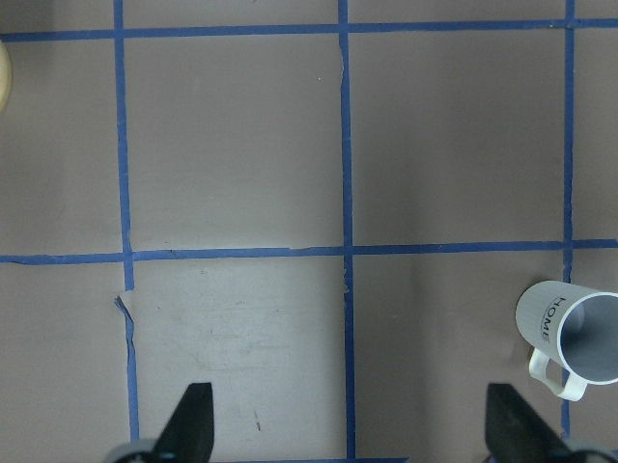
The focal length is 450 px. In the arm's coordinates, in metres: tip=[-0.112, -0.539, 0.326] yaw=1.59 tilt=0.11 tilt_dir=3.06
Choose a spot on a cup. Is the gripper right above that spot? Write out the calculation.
Cup: pixel (575, 335)
Going straight down, the gripper lands at: (322, 285)
Offset right in the picture ~ 0.272 m
Offset up in the picture ~ -0.058 m
Picture right, in the arm's axes = (cos(yaw), sin(yaw)) = (cos(1.59), sin(1.59)) = (-0.019, 1.000)
Picture up, in the arm's axes = (-sin(yaw), cos(yaw)) = (-1.000, -0.019)
Move = offset right * picture right + offset up * picture up = 0.272 * (-0.019, 1.000) + (-0.058) * (-1.000, -0.019) = (0.053, 0.273) m
New position = tip + move = (-0.112, -0.539) + (0.053, 0.273) = (-0.059, -0.266) m
Distance to move = sqrt(0.053**2 + 0.273**2) = 0.278 m
Lined up (within 0.02 m)? 0.278 >= 0.02, so no
